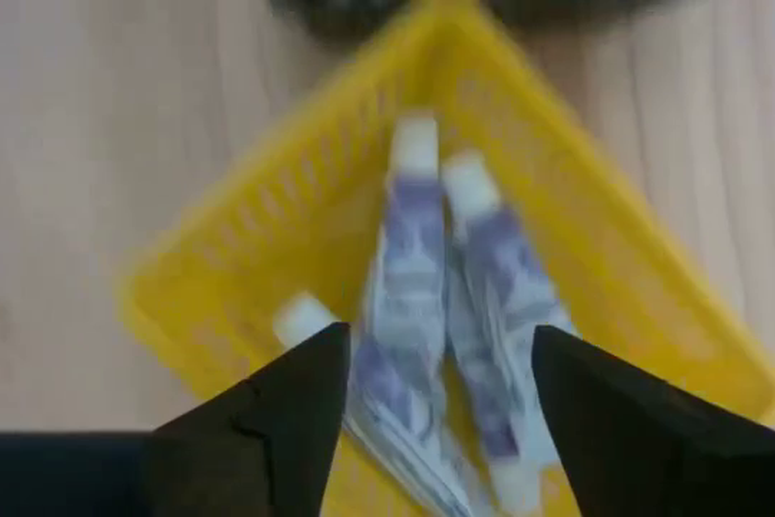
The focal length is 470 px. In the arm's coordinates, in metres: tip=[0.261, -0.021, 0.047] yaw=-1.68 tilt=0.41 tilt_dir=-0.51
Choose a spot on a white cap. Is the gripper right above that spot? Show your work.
White cap: at (303, 318)
Where the gripper would land: (434, 330)
Error right in the image ≈ -0.035 m
Error up in the image ≈ 0.002 m
Image right, in the arm's axes = (cos(yaw), sin(yaw)) = (cos(-1.68), sin(-1.68)) = (-0.109, -0.994)
Image up, in the arm's axes = (-sin(yaw), cos(yaw)) = (0.994, -0.109)
Move = error right × image right + error up × image up = -0.035 × (-0.109, -0.994) + 0.002 × (0.994, -0.109) = (0.006, 0.035) m
New position = tip + move = (0.261, -0.021) + (0.006, 0.035) = (0.267, 0.014) m
Length of the move = √(0.006² + 0.035²) = 0.036 m
Lined up (within 0.02 m)? 0.036 ≥ 0.02, so no
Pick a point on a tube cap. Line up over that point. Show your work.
Tube cap: at (415, 138)
Where the gripper would land: (434, 330)
Error right in the image ≈ -0.003 m
Error up in the image ≈ 0.055 m
Image right, in the arm's axes = (cos(yaw), sin(yaw)) = (cos(-1.68), sin(-1.68)) = (-0.109, -0.994)
Image up, in the arm's axes = (-sin(yaw), cos(yaw)) = (0.994, -0.109)
Move = error right × image right + error up × image up = -0.003 × (-0.109, -0.994) + 0.055 × (0.994, -0.109) = (0.055, -0.003) m
New position = tip + move = (0.261, -0.021) + (0.055, -0.003) = (0.316, -0.024) m
Length of the move = √(0.055² + (-0.003)²) = 0.055 m
Lined up to begin with (within 0.02 m)? 0.055 ≥ 0.02, so no
